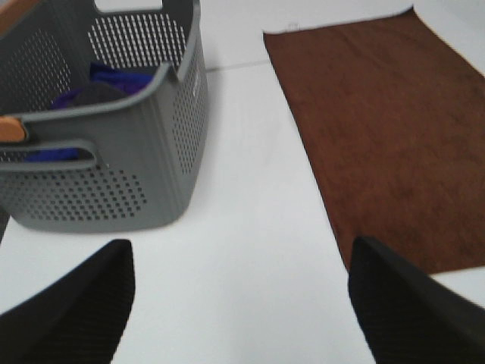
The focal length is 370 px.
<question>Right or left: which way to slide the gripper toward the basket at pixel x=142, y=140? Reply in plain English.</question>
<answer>Relative to the end effector, the basket falls on the left.</answer>
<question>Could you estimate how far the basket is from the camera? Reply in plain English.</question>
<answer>The basket has a depth from the camera of 37.3 centimeters.</answer>
